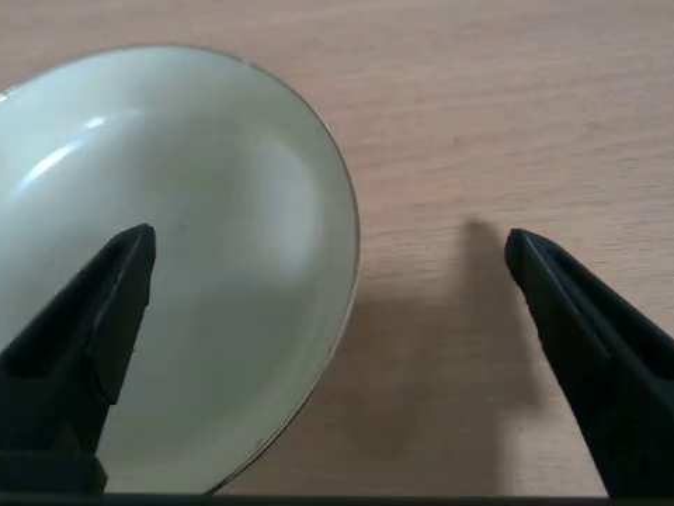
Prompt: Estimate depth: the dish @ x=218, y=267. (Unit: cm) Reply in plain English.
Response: From where the picture was taken, the dish @ x=218, y=267 is about 16.3 cm away.

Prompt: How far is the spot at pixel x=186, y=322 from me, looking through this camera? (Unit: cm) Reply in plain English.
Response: The distance between the lens and the spot at pixel x=186, y=322 is 15.6 cm.

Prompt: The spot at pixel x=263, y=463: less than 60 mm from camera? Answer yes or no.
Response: No

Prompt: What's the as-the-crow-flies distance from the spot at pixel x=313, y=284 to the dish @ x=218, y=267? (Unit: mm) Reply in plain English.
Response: As the crow flies, the spot at pixel x=313, y=284 to the dish @ x=218, y=267 is 36 mm.

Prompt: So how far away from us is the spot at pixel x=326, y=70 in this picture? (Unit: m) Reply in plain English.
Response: The spot at pixel x=326, y=70 sits 0.202 m from the camera.

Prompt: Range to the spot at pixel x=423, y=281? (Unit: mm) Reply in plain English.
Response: The z-distance from the camera to the spot at pixel x=423, y=281 is 159 mm.

